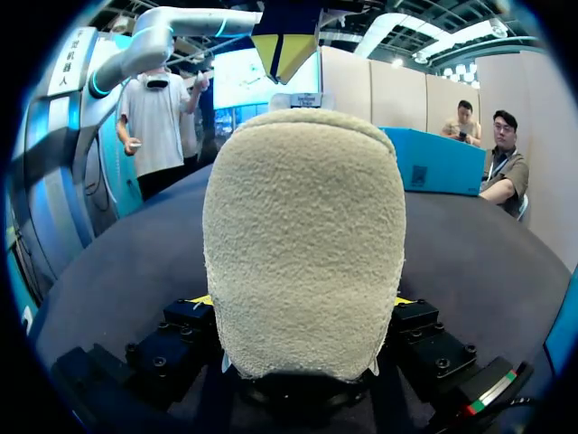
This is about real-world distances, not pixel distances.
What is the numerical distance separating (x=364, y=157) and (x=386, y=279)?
1.53 inches

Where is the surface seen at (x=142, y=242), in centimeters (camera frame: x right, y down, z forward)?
(-23.6, 3.0, 20.7)

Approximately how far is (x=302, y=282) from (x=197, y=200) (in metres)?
0.38

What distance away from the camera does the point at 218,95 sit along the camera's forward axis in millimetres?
1467

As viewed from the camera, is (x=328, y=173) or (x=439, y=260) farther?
(x=439, y=260)

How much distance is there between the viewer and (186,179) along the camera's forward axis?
0.55 metres

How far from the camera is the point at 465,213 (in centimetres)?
27.6

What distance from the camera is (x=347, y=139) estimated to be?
51mm

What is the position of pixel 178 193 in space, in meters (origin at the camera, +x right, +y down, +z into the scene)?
(-0.320, -0.076, 0.414)

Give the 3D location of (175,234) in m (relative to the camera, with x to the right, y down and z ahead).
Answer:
(-0.182, 0.018, 0.231)

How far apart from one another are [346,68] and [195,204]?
2.13 metres

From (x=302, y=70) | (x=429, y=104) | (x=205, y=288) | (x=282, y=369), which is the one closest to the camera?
(x=282, y=369)

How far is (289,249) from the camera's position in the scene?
0.05 metres

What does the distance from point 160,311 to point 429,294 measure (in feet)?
0.77

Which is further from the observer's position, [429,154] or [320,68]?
[320,68]

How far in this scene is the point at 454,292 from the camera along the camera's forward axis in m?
0.13

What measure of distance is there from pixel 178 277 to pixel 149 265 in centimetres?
5.6

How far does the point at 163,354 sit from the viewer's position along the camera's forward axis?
0.04 m

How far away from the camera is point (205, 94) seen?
1714 mm

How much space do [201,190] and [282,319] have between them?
450mm

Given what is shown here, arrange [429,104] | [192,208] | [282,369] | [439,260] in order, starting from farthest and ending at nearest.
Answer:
1. [429,104]
2. [192,208]
3. [439,260]
4. [282,369]

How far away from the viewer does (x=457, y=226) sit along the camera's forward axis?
0.23 metres

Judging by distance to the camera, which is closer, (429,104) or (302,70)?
(302,70)
